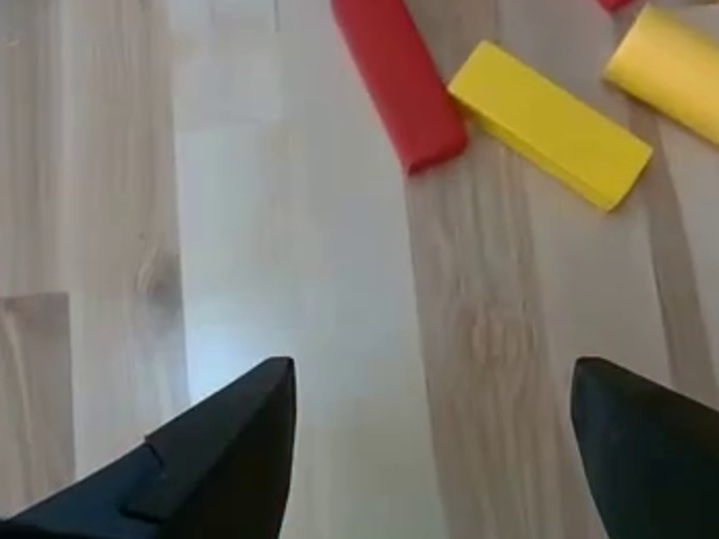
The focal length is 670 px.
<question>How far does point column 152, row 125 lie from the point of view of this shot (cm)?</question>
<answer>26.4 centimeters.</answer>
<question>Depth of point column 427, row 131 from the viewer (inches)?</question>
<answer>9.6 inches.</answer>
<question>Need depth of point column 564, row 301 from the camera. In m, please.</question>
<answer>0.246 meters.</answer>
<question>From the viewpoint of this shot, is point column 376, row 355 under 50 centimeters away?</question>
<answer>Yep.</answer>
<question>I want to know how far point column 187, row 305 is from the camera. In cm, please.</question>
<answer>25.2 centimeters.</answer>
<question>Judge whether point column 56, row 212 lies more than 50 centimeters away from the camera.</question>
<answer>Nope.</answer>
